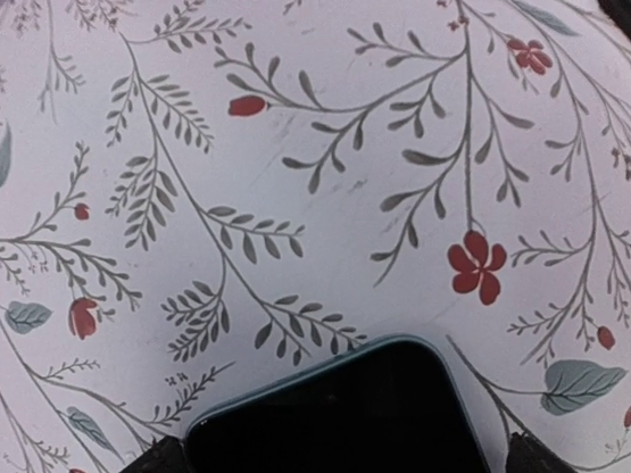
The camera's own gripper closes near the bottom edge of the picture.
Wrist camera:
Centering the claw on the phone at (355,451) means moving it 0.002 m to the right and 0.002 m up.
